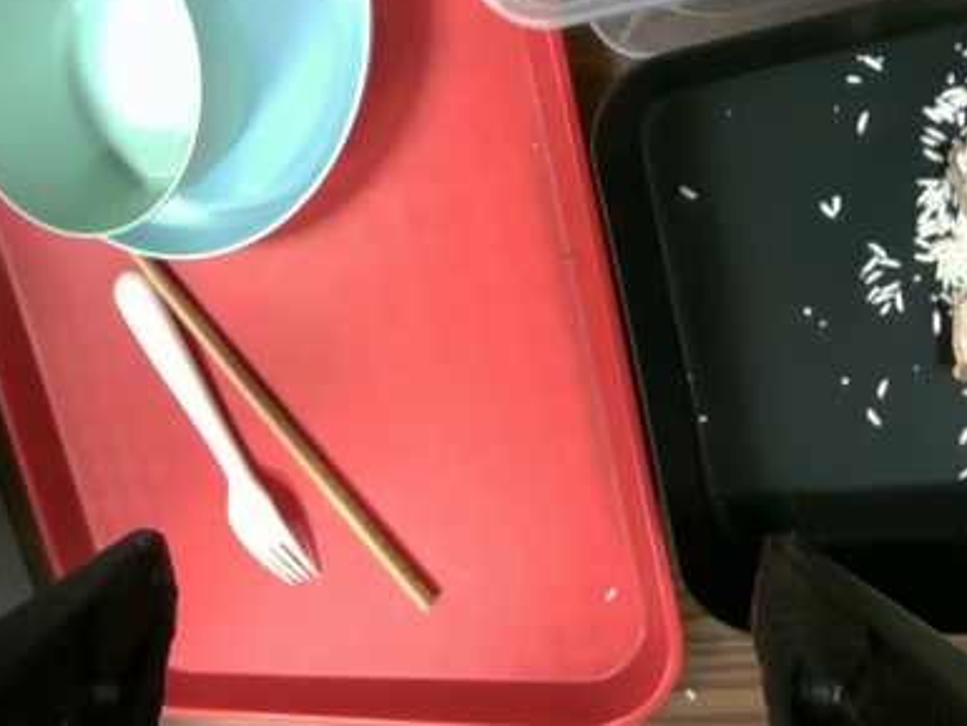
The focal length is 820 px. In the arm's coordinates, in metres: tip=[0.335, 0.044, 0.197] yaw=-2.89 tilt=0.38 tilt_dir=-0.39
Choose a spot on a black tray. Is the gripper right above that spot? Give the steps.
Black tray: at (717, 124)
Going straight down, the gripper lands at: (635, 271)
Gap right in the image: about 0.022 m
Gap up in the image: about 0.047 m
Image right, in the arm's axes = (cos(yaw), sin(yaw)) = (cos(-2.89), sin(-2.89)) = (-0.969, -0.249)
Image up, in the arm's axes = (-sin(yaw), cos(yaw)) = (0.249, -0.969)
Move = gap right * image right + gap up * image up = 0.022 * (-0.969, -0.249) + 0.047 * (0.249, -0.969) = (-0.010, -0.051) m
Goal = tip + move = (0.335, 0.044) + (-0.010, -0.051) = (0.325, -0.007) m
Distance to move = sqrt((-0.010)^2 + (-0.051)^2) = 0.052 m
Lined up (within 0.02 m)? 0.052 >= 0.02, so no
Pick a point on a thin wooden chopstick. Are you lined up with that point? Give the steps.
Thin wooden chopstick: at (182, 307)
Going straight down, the gripper lands at: (635, 271)
Gap right in the image: about -0.191 m
Gap up in the image: about -0.032 m
Image right, in the arm's axes = (cos(yaw), sin(yaw)) = (cos(-2.89), sin(-2.89)) = (-0.969, -0.249)
Image up, in the arm's axes = (-sin(yaw), cos(yaw)) = (0.249, -0.969)
Move = gap right * image right + gap up * image up = -0.191 * (-0.969, -0.249) + (-0.032) * (0.249, -0.969) = (0.177, 0.079) m
Goal = tip + move = (0.335, 0.044) + (0.177, 0.079) = (0.512, 0.123) m
Distance to move = sqrt(0.177^2 + 0.079^2) = 0.194 m
Lined up (within 0.02 m)? 0.194 >= 0.02, so no
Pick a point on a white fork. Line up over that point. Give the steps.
White fork: at (264, 536)
Going straight down, the gripper lands at: (635, 271)
Gap right in the image: about -0.155 m
Gap up in the image: about -0.133 m
Image right, in the arm's axes = (cos(yaw), sin(yaw)) = (cos(-2.89), sin(-2.89)) = (-0.969, -0.249)
Image up, in the arm's axes = (-sin(yaw), cos(yaw)) = (0.249, -0.969)
Move = gap right * image right + gap up * image up = -0.155 * (-0.969, -0.249) + (-0.133) * (0.249, -0.969) = (0.117, 0.167) m
Goal = tip + move = (0.335, 0.044) + (0.117, 0.167) = (0.452, 0.211) m
Distance to move = sqrt(0.117^2 + 0.167^2) = 0.204 m
Already lined up (within 0.02 m)? 0.204 >= 0.02, so no
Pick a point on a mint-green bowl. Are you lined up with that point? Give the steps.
Mint-green bowl: at (71, 56)
Going straight down, the gripper lands at: (635, 271)
Gap right in the image: about -0.236 m
Gap up in the image: about 0.072 m
Image right, in the arm's axes = (cos(yaw), sin(yaw)) = (cos(-2.89), sin(-2.89)) = (-0.969, -0.249)
Image up, in the arm's axes = (-sin(yaw), cos(yaw)) = (0.249, -0.969)
Move = gap right * image right + gap up * image up = -0.236 * (-0.969, -0.249) + 0.072 * (0.249, -0.969) = (0.247, -0.011) m
Goal = tip + move = (0.335, 0.044) + (0.247, -0.011) = (0.582, 0.033) m
Distance to move = sqrt(0.247^2 + (-0.011)^2) = 0.247 m
Lined up (within 0.02 m)? 0.247 >= 0.02, so no
